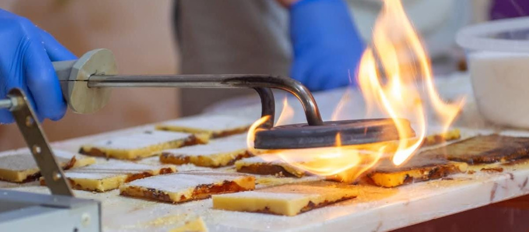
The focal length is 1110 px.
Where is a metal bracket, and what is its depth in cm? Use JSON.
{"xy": [38, 143], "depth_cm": 85.9}
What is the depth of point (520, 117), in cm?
121.0
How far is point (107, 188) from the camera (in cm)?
101.9
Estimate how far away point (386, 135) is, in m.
0.94
